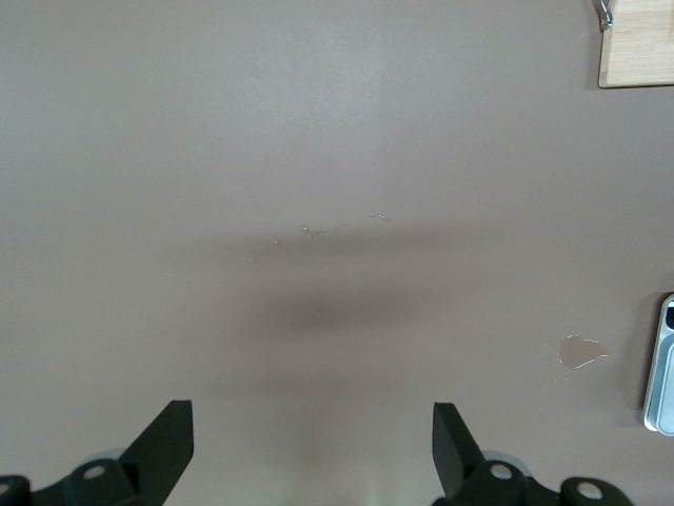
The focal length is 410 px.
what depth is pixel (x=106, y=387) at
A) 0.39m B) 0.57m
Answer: B)
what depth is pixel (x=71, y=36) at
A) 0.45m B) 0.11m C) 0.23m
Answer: A)
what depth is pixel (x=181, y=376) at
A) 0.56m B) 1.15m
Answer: A)
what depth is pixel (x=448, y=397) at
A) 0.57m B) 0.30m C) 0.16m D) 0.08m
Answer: A)
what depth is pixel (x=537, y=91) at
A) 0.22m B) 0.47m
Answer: B)
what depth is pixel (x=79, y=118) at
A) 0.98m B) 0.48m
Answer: B)
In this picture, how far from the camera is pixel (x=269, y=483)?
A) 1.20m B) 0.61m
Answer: B)
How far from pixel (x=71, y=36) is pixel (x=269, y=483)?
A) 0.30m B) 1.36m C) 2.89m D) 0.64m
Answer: D)
